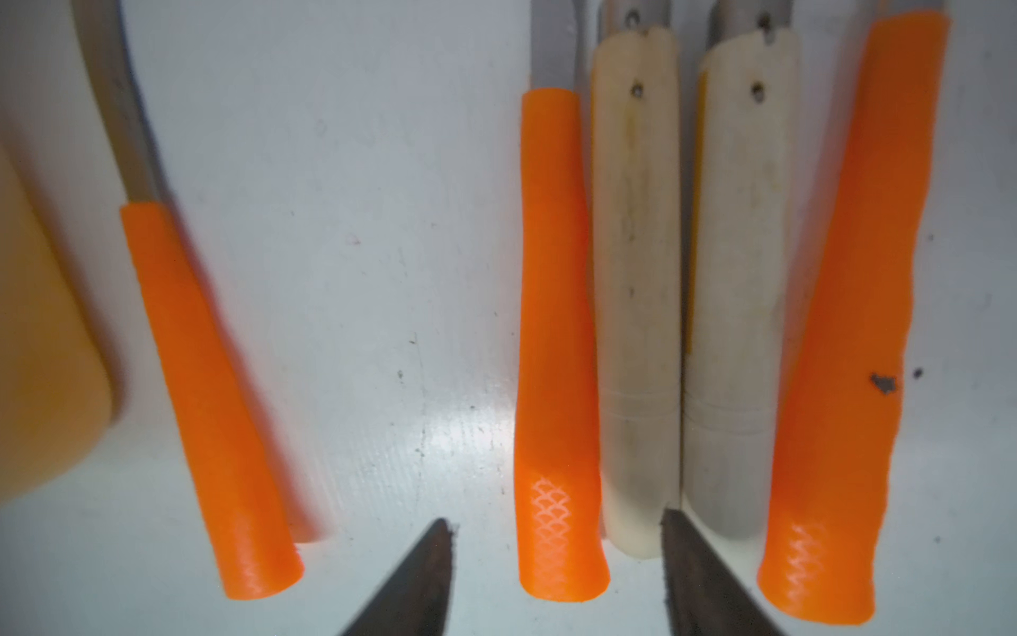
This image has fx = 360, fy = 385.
Relative to the camera, where is the orange handle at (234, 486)? Axes are x right, y up, z backward; units are centimetres. -10.3, -5.5, -12.9
Roughly where is the orange-handled sickle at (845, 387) relative to the camera, in centimetres? Use x right, y up, z backward for the axes and give x, y, z. 8.2, -1.5, -8.9
